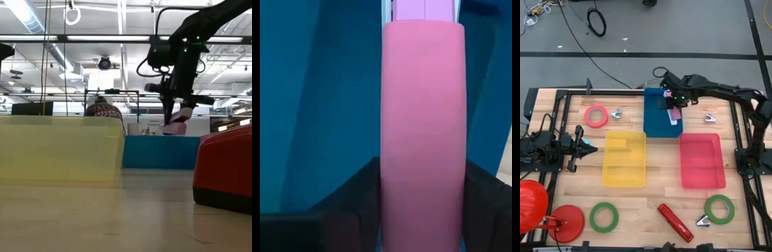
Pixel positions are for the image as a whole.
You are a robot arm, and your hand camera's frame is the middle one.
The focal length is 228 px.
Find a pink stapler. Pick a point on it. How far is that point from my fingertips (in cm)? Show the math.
Where the fingertips would meet: at (416, 166), depth: about 10.9 cm
Pink stapler: at (422, 119), depth: about 8.1 cm
Ahead = object depth - fingertip depth = 8.1 - 10.9 = -2.8 cm
Right of the fingertips: about 0.0 cm
Down from the fingertips: about -2.1 cm
Straight-line distance = sqrt(ahead^2 + right^2 + down^2) = sqrt((-2.8)^2 + 0.0^2 + (-2.1)^2) = 3.5 cm
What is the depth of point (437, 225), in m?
0.082
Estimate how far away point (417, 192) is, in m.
0.081
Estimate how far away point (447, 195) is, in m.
0.081
